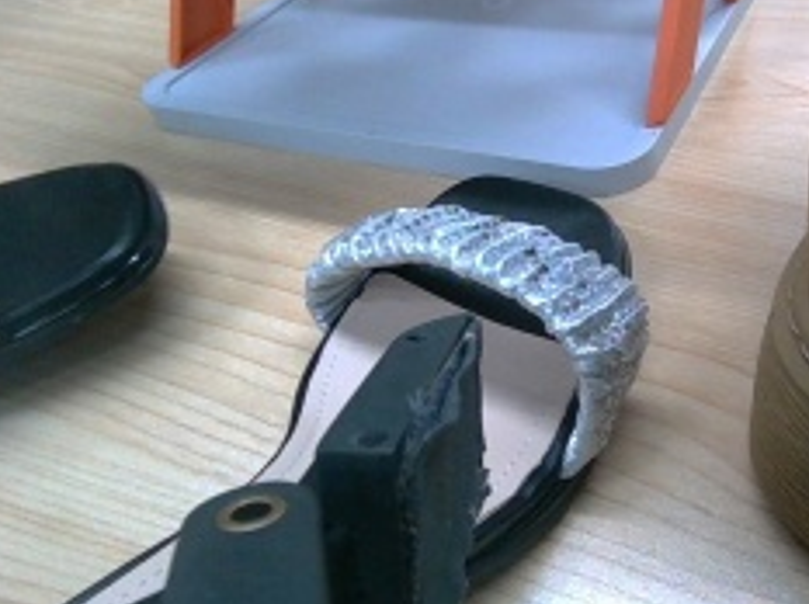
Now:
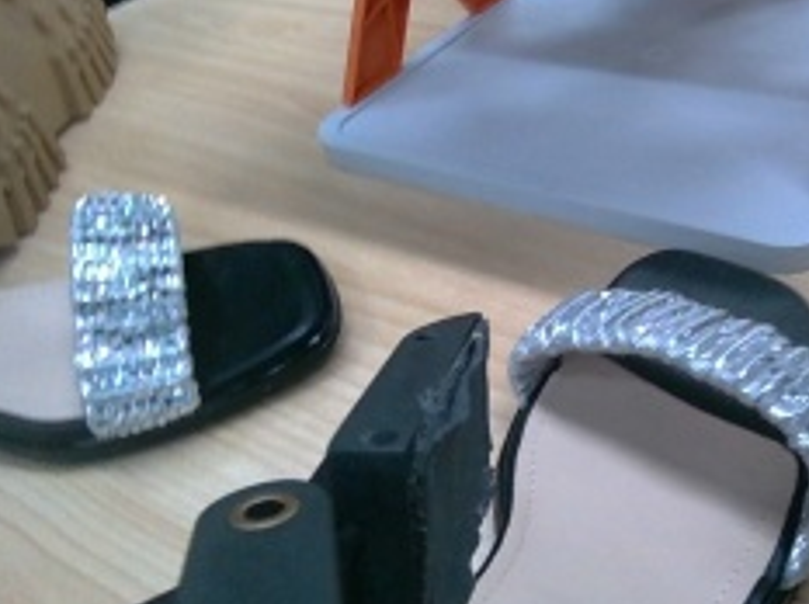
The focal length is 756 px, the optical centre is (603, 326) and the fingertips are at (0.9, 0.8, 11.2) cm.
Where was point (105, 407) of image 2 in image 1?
out of view
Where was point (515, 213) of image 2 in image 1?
[342, 160]
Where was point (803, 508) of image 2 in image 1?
[578, 400]
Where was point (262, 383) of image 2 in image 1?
[70, 314]
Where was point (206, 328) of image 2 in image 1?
[4, 258]
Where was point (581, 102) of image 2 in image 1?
[414, 50]
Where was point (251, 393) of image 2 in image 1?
[59, 326]
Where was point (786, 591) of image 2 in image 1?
[565, 481]
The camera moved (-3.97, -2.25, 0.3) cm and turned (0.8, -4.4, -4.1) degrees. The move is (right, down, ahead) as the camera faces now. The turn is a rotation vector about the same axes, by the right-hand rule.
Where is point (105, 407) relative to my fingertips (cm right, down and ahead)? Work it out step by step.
Same point in image 1: out of view, so can't triangulate
Depth ~ 21.6 cm
Right of the camera ~ -14.4 cm
Down from the camera ~ 2.3 cm
From the fingertips = (right, down, depth) - fingertips = (-14.4, 2.3, 21.6) - (0.9, 0.8, 11.2) = (-15.3, 1.5, 10.4) cm
Between the fingers? no
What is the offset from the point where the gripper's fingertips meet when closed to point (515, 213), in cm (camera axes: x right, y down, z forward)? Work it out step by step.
Same point in image 1: (342, 160)
Lens distortion: small
Without the rotation = (342, 160) rotated by (-0.8, 4.4, 4.1) degrees = (418, 159)
Parallax in x = 418 - 515 = -97 px
Pixels from centre = 418 - 603 = -185 px
Depth = (focal length * move right - pixels from centre * move ahead) / parallax = (756 * (-3.97) - (-185) * 0.3) / (-97) = (-3001.32 - (-55.5)) / (-97) = -2945.82 / (-97) = 30.4 cm
Right of the camera = (x - centre x) * depth / focal length = (515 - 603) * 30.4 / 756 = -3.5 cm
Down from the camera = (y - centre y) * depth / focal length = (213 - 326) * 30.4 / 756 = -4.5 cm
From the fingertips = (right, down, depth) - fingertips = (-3.5, -4.5, 30.4) - (0.9, 0.8, 11.2) = (-4.4, -5.3, 19.2) cm
Between the fingers? no
